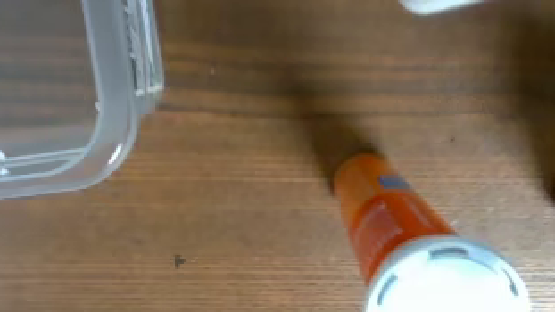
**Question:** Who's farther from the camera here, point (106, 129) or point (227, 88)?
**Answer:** Point (227, 88)

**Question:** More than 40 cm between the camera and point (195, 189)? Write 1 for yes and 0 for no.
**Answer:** 0

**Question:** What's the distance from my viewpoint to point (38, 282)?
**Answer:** ~26.0 cm

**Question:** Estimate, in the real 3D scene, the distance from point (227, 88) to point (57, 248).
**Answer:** ~10.4 cm

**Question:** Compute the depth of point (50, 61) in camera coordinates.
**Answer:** ~24.4 cm

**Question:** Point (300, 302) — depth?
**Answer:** ~26.0 cm

